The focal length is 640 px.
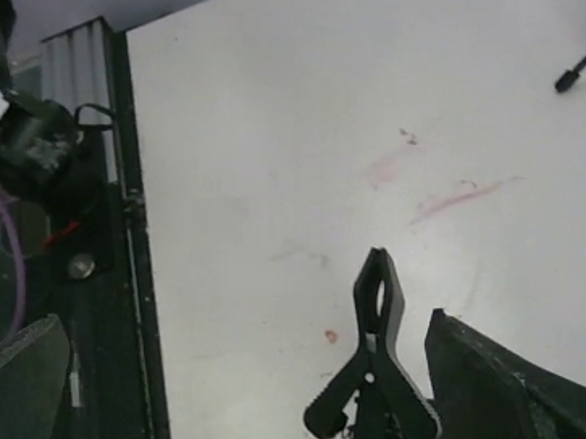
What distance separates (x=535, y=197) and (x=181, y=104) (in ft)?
1.317

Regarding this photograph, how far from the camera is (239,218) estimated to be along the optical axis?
63.7 cm

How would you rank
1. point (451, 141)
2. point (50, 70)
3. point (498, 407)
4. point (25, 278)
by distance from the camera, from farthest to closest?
1. point (50, 70)
2. point (25, 278)
3. point (451, 141)
4. point (498, 407)

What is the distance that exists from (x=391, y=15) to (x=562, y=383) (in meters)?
0.670

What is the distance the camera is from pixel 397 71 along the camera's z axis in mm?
676

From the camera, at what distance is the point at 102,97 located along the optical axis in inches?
30.70

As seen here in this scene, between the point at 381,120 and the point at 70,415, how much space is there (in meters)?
0.417

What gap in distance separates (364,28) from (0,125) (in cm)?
39.7

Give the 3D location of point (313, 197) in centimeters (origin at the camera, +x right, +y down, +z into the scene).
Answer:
(2.0, -2.1, 62.5)

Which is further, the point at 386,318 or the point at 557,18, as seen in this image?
the point at 557,18

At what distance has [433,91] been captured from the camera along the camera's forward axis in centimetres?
65.1

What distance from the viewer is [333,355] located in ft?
1.773

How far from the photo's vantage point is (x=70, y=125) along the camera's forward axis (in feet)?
1.955

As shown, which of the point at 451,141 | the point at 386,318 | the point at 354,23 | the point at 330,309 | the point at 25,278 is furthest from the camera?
the point at 354,23

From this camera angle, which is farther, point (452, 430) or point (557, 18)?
point (557, 18)

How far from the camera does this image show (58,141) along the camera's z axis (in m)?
0.589

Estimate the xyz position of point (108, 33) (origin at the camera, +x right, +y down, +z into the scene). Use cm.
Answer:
(-24.8, -25.0, 85.2)

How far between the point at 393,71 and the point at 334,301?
10.34 inches

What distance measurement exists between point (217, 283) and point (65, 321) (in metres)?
0.165

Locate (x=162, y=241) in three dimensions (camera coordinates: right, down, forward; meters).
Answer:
(-0.135, 0.023, 0.649)

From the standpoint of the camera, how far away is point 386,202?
0.601m

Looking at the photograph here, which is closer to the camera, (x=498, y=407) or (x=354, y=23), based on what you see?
(x=498, y=407)

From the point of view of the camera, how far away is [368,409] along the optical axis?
24.2cm
